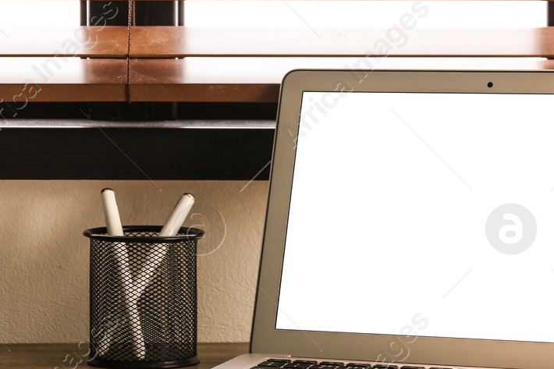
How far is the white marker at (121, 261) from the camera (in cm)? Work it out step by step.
Edge pixels: (106, 188), (138, 354)
Real size parallel to the image plane ≈ 18.0 cm
Size in pixels = √((138 - 106)² + (354 - 188)²) = 169 px
Focal length ≈ 1030 px
Distance from the camera = focal length × real size / size in pixels = 1030 × 18.0 / 169 = 109.7 cm
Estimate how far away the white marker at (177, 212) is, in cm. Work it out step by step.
Edge pixels: (191, 194), (165, 236)
Real size parallel to the image plane ≈ 5.6 cm
Size in pixels = √((191 - 165)² + (236 - 194)²) = 49 px
Distance from the camera = focal length × real size / size in pixels = 1030 × 5.6 / 49 = 117.7 cm
